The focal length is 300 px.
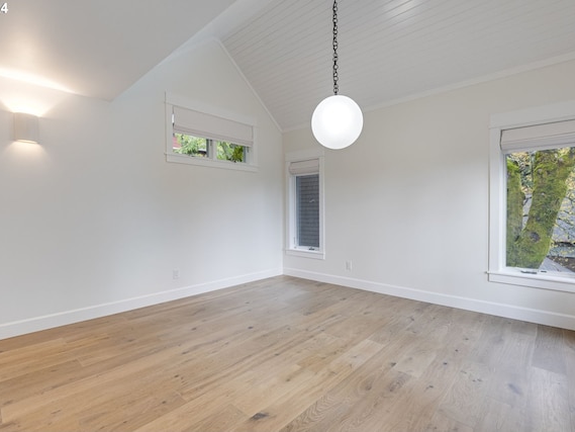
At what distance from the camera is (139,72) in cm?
272

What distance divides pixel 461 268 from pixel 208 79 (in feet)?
13.5

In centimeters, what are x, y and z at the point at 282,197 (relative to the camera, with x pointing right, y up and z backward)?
(-9, 33, -535)

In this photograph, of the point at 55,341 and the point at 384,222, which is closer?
the point at 55,341

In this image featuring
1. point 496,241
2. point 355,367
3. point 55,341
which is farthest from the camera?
point 496,241

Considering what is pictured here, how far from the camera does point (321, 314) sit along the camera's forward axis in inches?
132

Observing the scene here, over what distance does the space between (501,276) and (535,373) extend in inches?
51.6

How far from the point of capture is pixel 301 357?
2.37m

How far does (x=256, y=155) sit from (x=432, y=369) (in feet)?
12.4

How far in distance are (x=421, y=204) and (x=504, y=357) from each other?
1903 millimetres

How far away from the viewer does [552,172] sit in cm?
307

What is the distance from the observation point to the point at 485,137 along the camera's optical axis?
10.8 ft

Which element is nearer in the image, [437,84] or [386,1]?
[386,1]

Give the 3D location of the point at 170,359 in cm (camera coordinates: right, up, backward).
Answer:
(-92, -113, -232)

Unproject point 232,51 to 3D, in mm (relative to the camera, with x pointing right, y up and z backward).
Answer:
(-798, 2400, -4322)

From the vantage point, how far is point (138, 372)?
2134mm

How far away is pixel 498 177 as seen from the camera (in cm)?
323

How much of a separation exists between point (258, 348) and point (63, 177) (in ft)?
8.53

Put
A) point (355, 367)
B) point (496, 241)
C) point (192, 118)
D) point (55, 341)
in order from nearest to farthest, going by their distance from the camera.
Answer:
point (355, 367) → point (55, 341) → point (496, 241) → point (192, 118)

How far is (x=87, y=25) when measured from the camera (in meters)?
2.02

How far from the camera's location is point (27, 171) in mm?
2823

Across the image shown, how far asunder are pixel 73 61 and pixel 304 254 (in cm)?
386

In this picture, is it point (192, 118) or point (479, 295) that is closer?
point (479, 295)
